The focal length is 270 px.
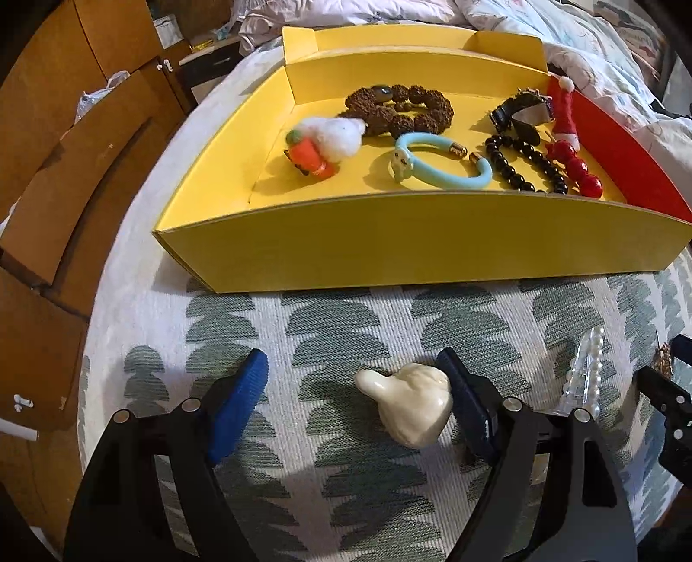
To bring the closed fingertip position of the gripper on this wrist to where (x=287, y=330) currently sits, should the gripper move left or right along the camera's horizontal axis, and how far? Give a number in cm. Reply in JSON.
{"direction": "left", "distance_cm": 3.0}

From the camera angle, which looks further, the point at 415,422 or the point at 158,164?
the point at 158,164

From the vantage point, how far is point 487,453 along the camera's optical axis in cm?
6.0

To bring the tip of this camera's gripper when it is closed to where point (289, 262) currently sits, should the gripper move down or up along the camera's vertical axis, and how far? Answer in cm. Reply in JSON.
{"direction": "up", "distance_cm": 4.3}

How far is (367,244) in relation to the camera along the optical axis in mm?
99

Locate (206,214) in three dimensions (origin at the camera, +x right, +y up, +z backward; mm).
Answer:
(-76, 36, -127)

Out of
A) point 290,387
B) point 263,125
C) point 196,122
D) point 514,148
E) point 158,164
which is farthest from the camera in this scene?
point 196,122

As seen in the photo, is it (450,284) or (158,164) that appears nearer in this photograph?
(450,284)

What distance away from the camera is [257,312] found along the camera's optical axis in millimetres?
136

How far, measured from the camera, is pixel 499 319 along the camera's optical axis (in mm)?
121

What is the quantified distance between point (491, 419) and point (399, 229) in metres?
0.07

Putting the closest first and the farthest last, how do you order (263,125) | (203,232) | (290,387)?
1. (203,232)
2. (290,387)
3. (263,125)

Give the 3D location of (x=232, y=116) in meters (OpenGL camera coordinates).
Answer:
(-0.078, 0.113, -0.145)

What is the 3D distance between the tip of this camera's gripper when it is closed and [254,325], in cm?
5.0

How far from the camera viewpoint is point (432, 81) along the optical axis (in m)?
0.23

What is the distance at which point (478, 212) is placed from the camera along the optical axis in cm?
8.0

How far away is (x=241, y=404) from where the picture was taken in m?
0.08

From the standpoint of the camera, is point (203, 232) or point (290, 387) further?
point (290, 387)

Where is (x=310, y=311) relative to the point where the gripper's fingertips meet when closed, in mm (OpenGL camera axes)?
(-19, 19, -4)

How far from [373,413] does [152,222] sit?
225mm

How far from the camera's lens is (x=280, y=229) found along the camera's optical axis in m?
0.09

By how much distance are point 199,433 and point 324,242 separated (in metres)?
0.08

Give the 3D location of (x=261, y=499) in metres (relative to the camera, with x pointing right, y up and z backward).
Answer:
(-0.041, -0.104, -0.091)

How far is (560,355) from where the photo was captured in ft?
0.34

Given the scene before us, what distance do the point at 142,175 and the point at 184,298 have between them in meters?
1.03

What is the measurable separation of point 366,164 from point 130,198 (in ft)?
3.29
